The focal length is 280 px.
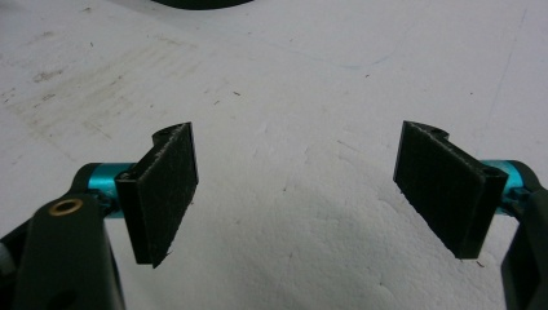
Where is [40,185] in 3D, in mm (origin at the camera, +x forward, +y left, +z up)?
(151, 126, -17)

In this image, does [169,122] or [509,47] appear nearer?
[169,122]

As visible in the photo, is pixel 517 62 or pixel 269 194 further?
pixel 517 62

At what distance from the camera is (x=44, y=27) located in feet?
0.898

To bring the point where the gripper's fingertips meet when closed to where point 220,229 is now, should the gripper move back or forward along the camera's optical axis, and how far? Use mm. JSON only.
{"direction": "forward", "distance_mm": 18}

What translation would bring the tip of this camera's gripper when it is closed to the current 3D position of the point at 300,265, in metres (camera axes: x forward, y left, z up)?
(0.006, -0.003, -0.040)

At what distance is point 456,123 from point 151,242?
17.0 centimetres

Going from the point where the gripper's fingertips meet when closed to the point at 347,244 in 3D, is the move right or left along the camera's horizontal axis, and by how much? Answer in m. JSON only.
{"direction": "right", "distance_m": 0.023}

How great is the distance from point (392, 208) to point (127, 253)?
0.404 feet

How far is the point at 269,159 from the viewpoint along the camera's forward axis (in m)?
0.154

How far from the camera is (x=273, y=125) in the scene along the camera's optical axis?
16.9 cm

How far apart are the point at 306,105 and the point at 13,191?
0.171 m

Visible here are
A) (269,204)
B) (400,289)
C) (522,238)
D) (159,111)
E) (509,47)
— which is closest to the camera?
(522,238)

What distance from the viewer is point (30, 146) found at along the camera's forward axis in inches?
6.71

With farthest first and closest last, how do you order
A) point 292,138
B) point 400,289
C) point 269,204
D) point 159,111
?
point 159,111 > point 292,138 > point 269,204 > point 400,289

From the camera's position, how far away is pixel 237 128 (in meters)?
0.169

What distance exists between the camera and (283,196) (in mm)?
139

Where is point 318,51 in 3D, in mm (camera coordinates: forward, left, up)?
(216, -35, 80)

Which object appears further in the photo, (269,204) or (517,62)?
(517,62)

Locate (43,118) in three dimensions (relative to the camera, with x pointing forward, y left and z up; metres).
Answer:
(0.187, 0.154, 0.024)

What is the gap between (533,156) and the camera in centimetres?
14.5

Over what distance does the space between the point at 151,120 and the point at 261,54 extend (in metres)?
0.096

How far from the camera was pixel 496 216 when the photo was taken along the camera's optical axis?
4.78 inches

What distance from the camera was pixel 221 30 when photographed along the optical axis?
244 mm

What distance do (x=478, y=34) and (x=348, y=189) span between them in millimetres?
185

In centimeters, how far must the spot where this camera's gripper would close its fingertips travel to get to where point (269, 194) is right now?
3.3
